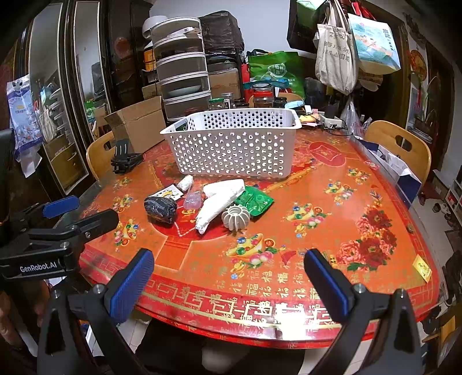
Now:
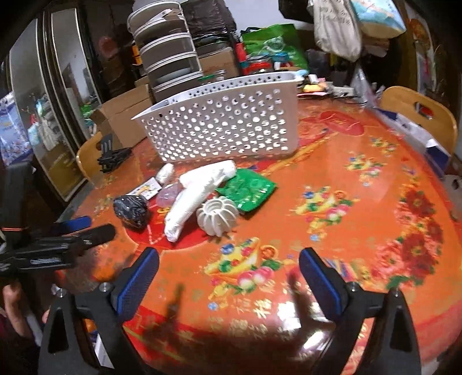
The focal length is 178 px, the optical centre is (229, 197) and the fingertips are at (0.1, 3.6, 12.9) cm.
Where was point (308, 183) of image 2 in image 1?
[296, 200]
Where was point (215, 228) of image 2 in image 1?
[236, 225]
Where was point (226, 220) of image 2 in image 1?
[244, 220]
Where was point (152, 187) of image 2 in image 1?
[175, 193]
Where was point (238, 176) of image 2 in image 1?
[246, 191]
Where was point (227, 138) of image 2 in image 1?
[240, 161]
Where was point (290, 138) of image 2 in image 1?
[286, 167]
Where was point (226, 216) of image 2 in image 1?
[243, 217]
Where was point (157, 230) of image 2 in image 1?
[184, 226]
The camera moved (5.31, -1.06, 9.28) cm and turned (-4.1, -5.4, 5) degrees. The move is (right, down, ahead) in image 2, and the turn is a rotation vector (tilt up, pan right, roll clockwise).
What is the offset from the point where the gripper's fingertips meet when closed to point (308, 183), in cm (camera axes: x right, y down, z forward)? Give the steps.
In image 1: (296, 200)
Lens distortion: small
Without the rotation = (296, 200) rotated by (4.1, 5.4, -5) degrees = (316, 180)
Parallax in x = 316 - 308 = 8 px, too small to triangulate
Estimated depth ~ 23.0 cm
Right of the camera ~ 10.9 cm
Down from the camera ~ -2.0 cm
From the fingertips = (right, down, depth) - fingertips = (10.9, -2.0, 23.0) - (0.1, 3.6, 12.9) = (10.8, -5.6, 10.1) cm
Between the fingers? no
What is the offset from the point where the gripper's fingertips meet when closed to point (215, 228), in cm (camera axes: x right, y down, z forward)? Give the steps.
In image 1: (236, 225)
Lens distortion: small
Without the rotation = (236, 225) rotated by (4.1, 5.4, -5) degrees = (255, 211)
Parallax in x = 255 - 215 = 40 px
Pixels from centre = 255 - 229 = 26 px
Depth = (focal length * move right - pixels from centre * move ahead) / parallax = (178 * 5.31 - 26 * 9.28) / 40 = (945.18 - 241.28) / 40 = 703.9 / 40 = 17.6 cm
Right of the camera = (x - centre x) * depth / focal length = (215 - 229) * 17.6 / 178 = -1.4 cm
Down from the camera = (y - centre y) * depth / focal length = (228 - 197) * 17.6 / 178 = 3.1 cm
From the fingertips = (right, down, depth) - fingertips = (-1.4, 3.1, 17.6) - (0.1, 3.6, 12.9) = (-1.5, -0.5, 4.7) cm
Between the fingers? no
